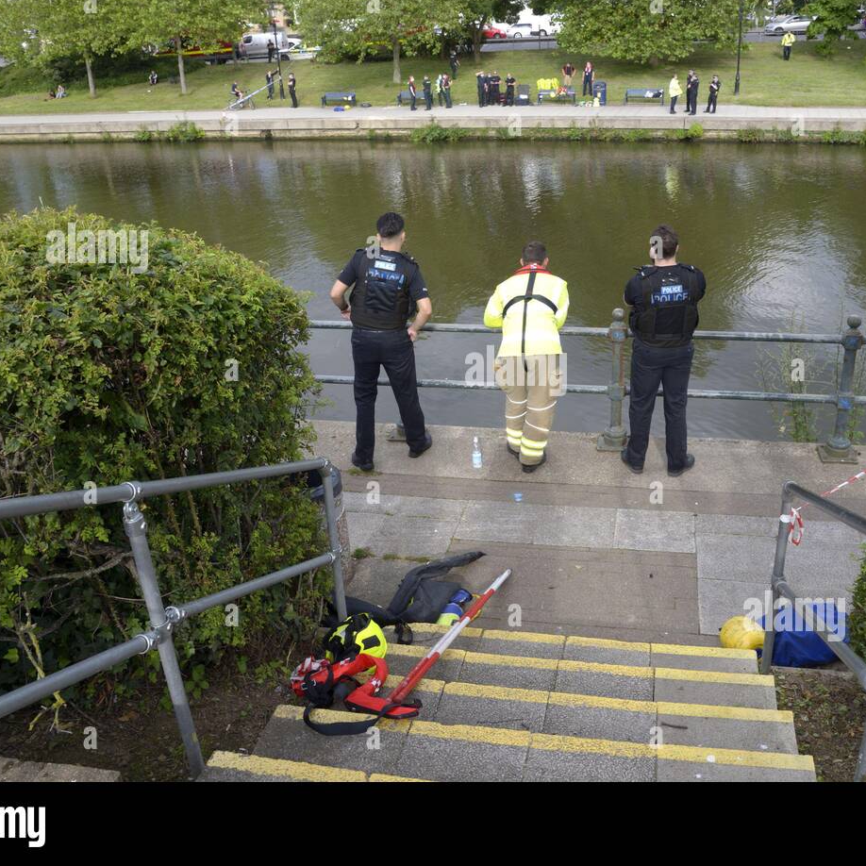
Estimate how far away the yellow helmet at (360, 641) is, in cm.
414.8
